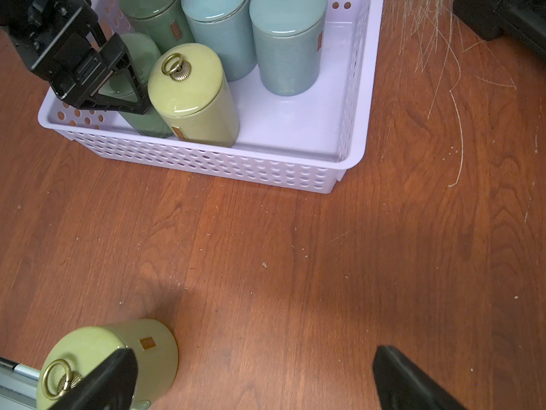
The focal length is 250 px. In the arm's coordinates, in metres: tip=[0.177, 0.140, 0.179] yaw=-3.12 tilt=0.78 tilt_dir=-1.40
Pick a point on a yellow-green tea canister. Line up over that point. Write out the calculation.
Yellow-green tea canister: at (87, 346)
Where the gripper would land: (280, 327)
Gap right in the image: about -0.141 m
Gap up in the image: about -0.010 m
Image right, in the arm's axes = (cos(yaw), sin(yaw)) = (cos(-3.12), sin(-3.12)) = (-1.000, -0.022)
Image up, in the arm's axes = (-sin(yaw), cos(yaw)) = (0.022, -1.000)
Move = gap right * image right + gap up * image up = -0.141 * (-1.000, -0.022) + (-0.010) * (0.022, -1.000) = (0.141, 0.013) m
New position = tip + move = (0.177, 0.140) + (0.141, 0.013) = (0.318, 0.153) m
Distance to move = sqrt(0.141^2 + 0.013^2) = 0.142 m
Lined up already (within 0.02 m)? 0.142 >= 0.02, so no
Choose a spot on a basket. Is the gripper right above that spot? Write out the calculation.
Basket: at (299, 145)
Where the gripper would land: (280, 327)
Gap right in the image: about 0.026 m
Gap up in the image: about 0.192 m
Image right, in the arm's axes = (cos(yaw), sin(yaw)) = (cos(-3.12), sin(-3.12)) = (-1.000, -0.022)
Image up, in the arm's axes = (-sin(yaw), cos(yaw)) = (0.022, -1.000)
Move = gap right * image right + gap up * image up = 0.026 * (-1.000, -0.022) + 0.192 * (0.022, -1.000) = (-0.022, -0.193) m
New position = tip + move = (0.177, 0.140) + (-0.022, -0.193) = (0.155, -0.053) m
Distance to move = sqrt((-0.022)^2 + (-0.193)^2) = 0.194 m
Lined up (within 0.02 m)? 0.194 >= 0.02, so no
